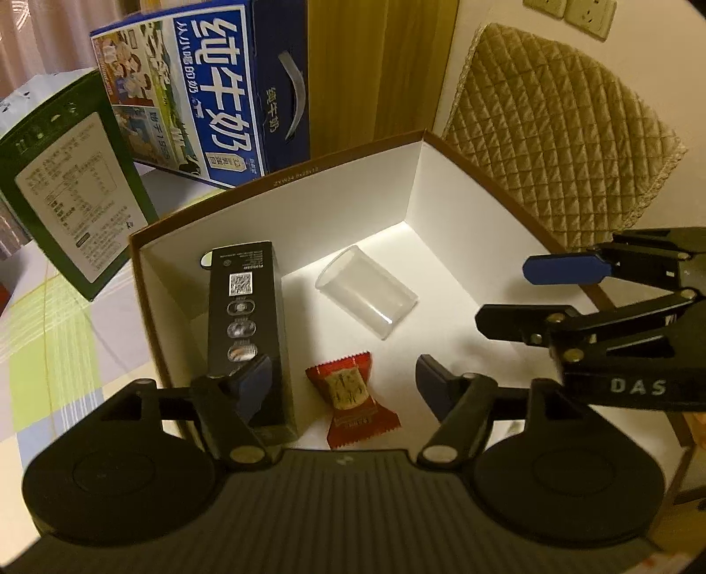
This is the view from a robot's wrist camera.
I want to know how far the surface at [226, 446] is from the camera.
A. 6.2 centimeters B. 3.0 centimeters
A
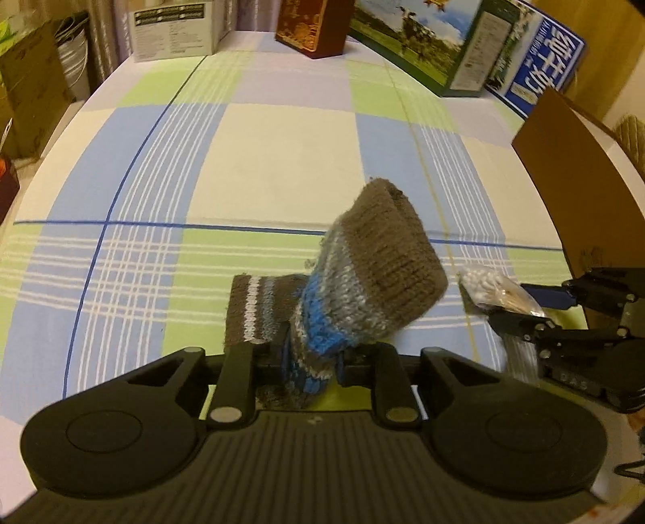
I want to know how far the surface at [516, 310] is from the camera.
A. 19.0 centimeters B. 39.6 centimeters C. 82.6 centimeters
A
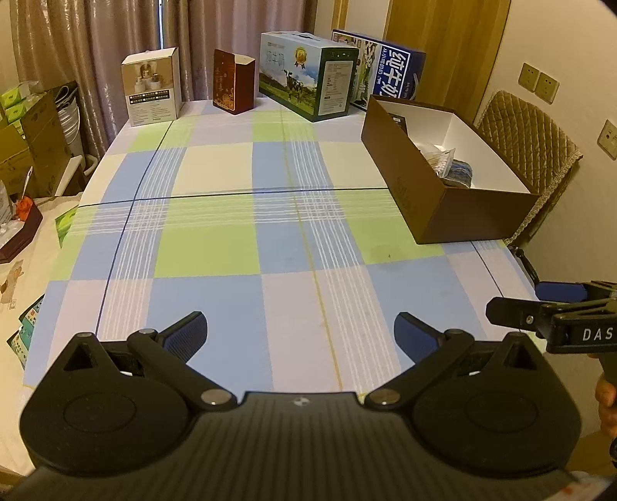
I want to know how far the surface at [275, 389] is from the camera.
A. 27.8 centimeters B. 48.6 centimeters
A
